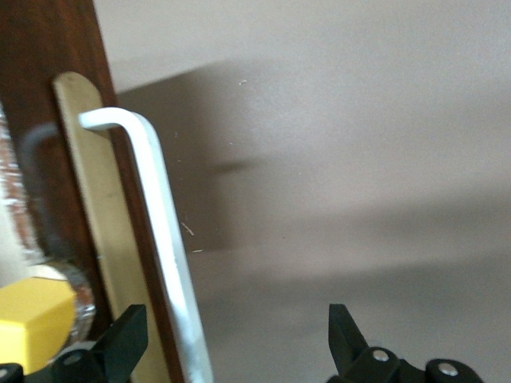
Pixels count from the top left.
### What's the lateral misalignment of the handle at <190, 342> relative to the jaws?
Left: 23 mm.

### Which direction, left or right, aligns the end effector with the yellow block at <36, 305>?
Left.

